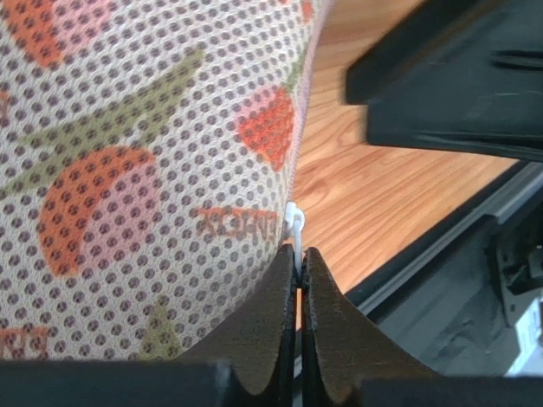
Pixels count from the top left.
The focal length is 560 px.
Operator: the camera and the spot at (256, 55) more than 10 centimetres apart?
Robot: yes
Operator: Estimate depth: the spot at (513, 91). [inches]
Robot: 5.2 inches
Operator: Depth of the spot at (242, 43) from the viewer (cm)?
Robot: 13.7 centimetres
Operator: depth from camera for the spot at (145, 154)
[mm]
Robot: 124 millimetres
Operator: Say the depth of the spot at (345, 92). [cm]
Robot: 20.2 centimetres
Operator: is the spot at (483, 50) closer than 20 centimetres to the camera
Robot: yes
